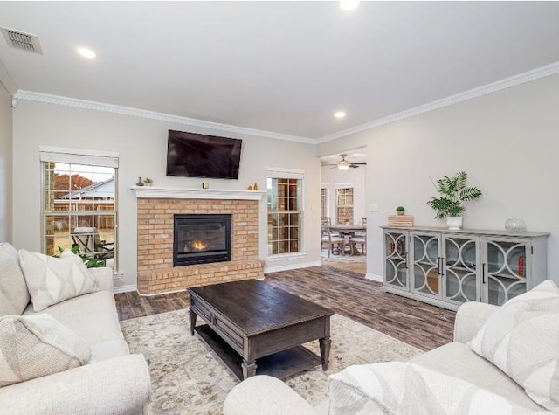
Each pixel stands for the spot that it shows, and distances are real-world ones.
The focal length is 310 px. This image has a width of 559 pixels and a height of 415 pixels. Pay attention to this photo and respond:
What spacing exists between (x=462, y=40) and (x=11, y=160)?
5.06 m

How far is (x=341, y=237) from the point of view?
854 cm

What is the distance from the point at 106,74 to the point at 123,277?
2.75 m

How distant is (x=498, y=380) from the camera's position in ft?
4.15

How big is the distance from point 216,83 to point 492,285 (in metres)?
3.82

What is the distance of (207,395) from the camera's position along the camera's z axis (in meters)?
2.01

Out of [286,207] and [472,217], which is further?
[286,207]

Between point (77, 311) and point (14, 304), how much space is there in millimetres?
371

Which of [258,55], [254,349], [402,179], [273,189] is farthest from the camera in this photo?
[273,189]

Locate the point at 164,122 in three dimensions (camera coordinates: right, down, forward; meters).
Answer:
(-1.80, -1.33, 4.81)

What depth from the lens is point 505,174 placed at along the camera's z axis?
3.57 metres

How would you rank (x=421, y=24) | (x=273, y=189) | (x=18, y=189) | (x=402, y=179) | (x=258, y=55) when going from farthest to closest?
(x=273, y=189), (x=402, y=179), (x=18, y=189), (x=258, y=55), (x=421, y=24)

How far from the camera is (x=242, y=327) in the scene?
6.57 feet

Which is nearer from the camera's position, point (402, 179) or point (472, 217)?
point (472, 217)

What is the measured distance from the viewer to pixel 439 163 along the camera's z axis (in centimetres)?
424

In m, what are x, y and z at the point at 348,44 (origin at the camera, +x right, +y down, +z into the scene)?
(0.61, -1.44, 2.70)

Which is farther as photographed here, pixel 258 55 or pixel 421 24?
pixel 258 55

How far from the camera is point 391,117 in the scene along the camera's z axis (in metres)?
4.80

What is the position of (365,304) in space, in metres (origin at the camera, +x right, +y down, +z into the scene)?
(1.08, 1.22, 3.87)

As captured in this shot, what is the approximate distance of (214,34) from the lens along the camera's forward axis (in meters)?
2.55

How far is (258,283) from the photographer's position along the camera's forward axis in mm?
3119

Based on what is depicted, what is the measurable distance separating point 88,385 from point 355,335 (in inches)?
95.2

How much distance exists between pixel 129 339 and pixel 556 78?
4.94 meters
